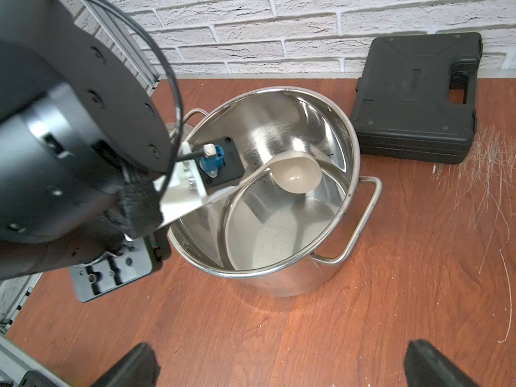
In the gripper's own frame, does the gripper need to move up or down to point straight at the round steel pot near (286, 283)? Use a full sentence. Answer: In the end effector's frame, the vertical direction toward the round steel pot near (286, 283) is down.
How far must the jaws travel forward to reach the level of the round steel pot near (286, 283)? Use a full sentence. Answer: For the fingertips to be even with the round steel pot near (286, 283), the arm must advance 0.199 metres.
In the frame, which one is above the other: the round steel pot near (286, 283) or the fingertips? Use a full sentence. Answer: In the frame, the round steel pot near (286, 283) is above the fingertips.
